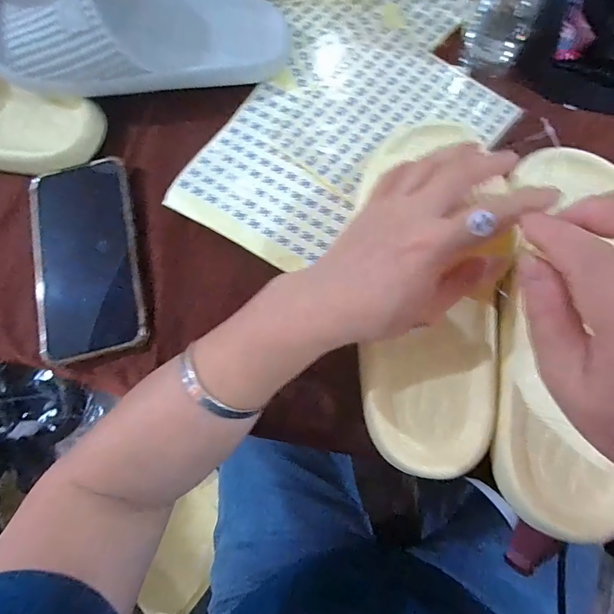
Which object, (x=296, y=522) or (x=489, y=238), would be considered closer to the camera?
(x=489, y=238)

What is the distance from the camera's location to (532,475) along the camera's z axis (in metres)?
0.249

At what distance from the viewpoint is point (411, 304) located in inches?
8.53

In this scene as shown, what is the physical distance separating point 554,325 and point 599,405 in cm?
3.5

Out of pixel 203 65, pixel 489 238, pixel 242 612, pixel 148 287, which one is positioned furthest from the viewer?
pixel 242 612

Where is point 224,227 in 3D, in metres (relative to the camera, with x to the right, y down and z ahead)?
(-0.066, -0.064, 0.321)

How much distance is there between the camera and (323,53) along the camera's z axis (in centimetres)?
37.4

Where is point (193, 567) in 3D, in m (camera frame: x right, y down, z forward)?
(-0.161, 0.370, 0.604)

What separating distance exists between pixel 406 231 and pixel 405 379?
4.25 inches

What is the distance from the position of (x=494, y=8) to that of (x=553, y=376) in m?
0.332

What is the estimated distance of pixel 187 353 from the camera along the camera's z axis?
249 mm

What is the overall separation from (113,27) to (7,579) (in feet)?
1.220

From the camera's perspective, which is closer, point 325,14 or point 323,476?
point 325,14

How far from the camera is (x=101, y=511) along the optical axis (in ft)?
0.820

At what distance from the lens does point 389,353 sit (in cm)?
27.6

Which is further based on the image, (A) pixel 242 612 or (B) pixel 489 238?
(A) pixel 242 612

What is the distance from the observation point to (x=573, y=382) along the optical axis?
17.0cm

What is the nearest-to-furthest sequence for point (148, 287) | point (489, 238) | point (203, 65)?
point (489, 238)
point (148, 287)
point (203, 65)

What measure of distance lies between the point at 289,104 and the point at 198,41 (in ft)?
0.319

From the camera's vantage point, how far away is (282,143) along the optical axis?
348mm

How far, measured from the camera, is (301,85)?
14.39 inches

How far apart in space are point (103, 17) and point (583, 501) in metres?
0.473

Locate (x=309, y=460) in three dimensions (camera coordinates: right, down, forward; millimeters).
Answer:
(4, 172, 468)
